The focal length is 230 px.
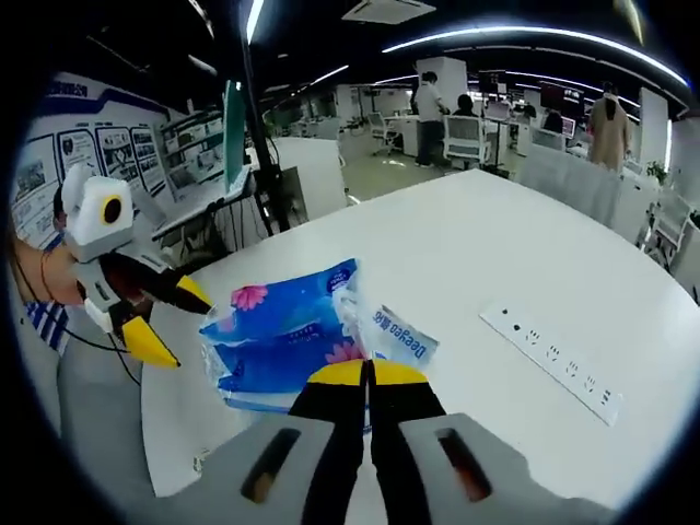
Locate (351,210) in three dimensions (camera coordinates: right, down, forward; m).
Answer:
(-0.030, -0.118, 0.615)

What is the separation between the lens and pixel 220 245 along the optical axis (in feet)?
5.758

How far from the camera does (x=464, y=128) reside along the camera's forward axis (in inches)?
86.61

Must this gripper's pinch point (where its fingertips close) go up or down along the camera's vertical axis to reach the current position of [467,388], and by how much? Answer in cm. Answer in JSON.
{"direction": "down", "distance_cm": 10.1}

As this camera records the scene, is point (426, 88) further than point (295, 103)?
No

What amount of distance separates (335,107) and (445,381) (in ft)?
19.288

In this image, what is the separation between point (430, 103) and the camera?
276.9 cm

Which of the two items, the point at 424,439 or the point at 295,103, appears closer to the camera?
the point at 424,439

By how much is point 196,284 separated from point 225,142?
330 millimetres

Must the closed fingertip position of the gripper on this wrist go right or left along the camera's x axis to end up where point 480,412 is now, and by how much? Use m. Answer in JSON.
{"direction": "right", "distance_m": 0.120}

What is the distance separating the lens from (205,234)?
1.753 m

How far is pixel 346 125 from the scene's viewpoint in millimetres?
4880

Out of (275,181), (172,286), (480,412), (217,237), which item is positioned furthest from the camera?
(217,237)

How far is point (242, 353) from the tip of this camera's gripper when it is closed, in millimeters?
102

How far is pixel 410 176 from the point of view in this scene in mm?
3136

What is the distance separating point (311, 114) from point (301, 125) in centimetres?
45.8

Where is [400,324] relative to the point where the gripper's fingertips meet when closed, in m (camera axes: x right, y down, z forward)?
(0.037, 0.034, 0.154)

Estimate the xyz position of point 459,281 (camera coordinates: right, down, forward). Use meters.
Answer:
(0.161, 0.046, 0.359)

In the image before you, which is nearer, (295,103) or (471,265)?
(471,265)

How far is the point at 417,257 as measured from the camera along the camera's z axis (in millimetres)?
423

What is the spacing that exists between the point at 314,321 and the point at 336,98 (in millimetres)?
5816

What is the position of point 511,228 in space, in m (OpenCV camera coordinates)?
(0.353, -0.062, 0.466)

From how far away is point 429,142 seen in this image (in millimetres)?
3155

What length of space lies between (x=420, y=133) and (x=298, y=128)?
2983 millimetres

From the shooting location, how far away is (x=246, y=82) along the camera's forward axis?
41.1cm

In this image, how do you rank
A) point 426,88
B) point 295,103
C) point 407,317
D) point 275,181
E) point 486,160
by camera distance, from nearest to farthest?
point 407,317, point 275,181, point 486,160, point 426,88, point 295,103

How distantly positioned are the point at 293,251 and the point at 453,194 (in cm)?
48.4
